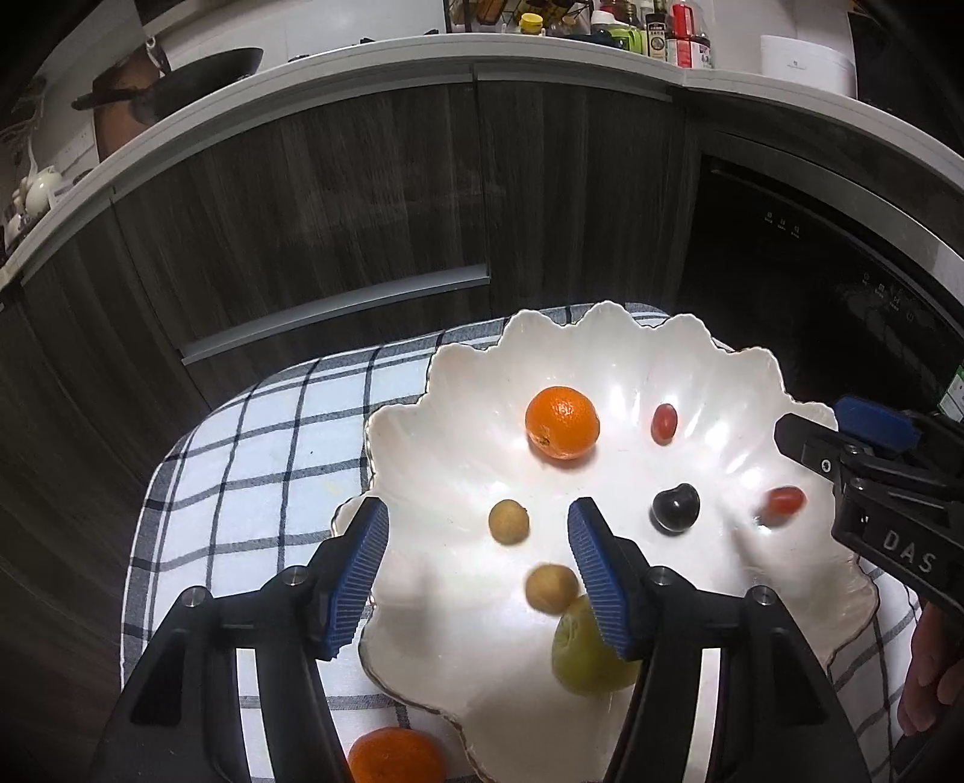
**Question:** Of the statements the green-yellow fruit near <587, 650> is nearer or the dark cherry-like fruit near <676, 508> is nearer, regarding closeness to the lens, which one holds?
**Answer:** the green-yellow fruit is nearer

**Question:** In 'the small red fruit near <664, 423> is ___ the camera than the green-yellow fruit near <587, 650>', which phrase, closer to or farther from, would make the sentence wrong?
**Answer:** closer to

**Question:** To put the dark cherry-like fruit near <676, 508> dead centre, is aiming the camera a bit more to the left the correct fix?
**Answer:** no

